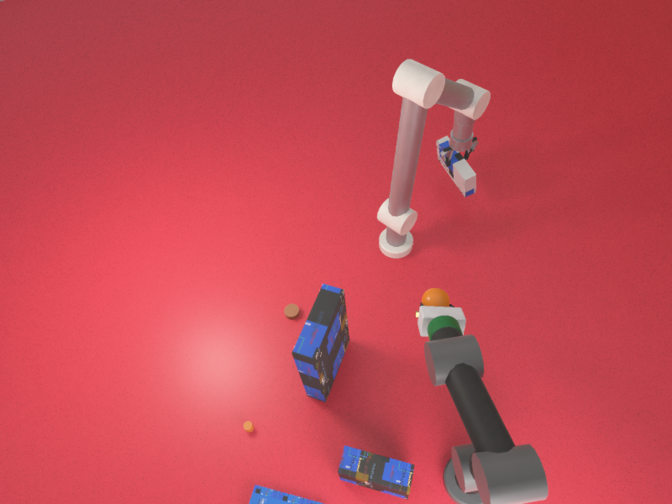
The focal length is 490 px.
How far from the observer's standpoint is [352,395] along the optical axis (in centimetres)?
131.1

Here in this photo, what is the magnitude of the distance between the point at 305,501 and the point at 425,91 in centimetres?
99.1

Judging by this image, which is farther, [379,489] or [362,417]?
[362,417]

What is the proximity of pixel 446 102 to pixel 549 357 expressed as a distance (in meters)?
0.743

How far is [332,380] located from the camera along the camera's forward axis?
1307 millimetres

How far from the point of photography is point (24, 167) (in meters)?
1.924

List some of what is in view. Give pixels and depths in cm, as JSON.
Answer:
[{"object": "cylinder", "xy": [291, 312], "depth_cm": 144.6}, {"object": "box", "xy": [458, 169], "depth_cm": 153.3}]

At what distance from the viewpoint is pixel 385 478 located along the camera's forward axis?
43.18 inches

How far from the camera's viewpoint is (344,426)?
1.266 metres

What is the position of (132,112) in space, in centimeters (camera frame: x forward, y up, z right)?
(207.3, 59.4, -87.0)

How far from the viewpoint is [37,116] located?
2106mm

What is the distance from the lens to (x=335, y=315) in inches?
45.18

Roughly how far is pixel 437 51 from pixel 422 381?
1525 millimetres

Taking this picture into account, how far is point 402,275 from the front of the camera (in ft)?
4.969

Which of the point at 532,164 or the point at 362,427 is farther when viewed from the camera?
the point at 532,164

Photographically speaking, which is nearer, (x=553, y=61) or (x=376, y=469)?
(x=376, y=469)

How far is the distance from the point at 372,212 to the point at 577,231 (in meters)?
0.664

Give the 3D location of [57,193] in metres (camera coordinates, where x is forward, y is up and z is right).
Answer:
(1.828, 0.220, -1.049)
